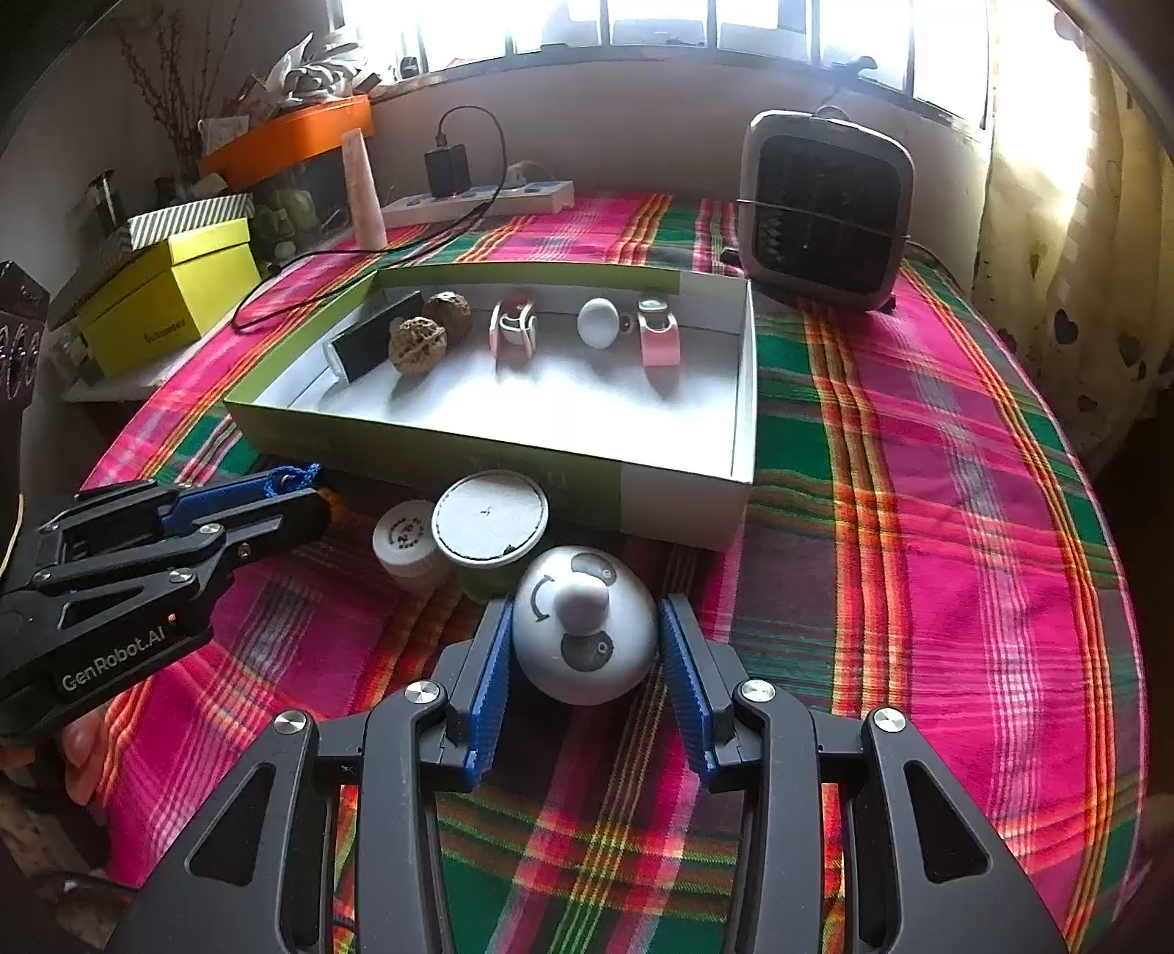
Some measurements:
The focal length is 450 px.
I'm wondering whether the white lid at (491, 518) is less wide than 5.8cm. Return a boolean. true
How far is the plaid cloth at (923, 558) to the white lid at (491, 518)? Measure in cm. 15.9cm
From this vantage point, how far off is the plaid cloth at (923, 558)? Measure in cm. 13.8cm
